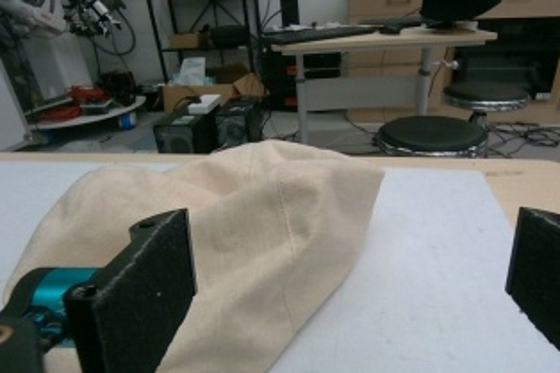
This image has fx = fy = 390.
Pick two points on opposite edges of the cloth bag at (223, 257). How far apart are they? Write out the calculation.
Actual span ≈ 14.1 cm
Endpoints: (110, 166), (303, 322)
Span in pixels = √((303 - 110)² + (322 - 166)²) = 248 px
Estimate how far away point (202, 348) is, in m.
0.168
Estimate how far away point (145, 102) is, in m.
3.014
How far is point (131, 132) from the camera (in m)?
2.609
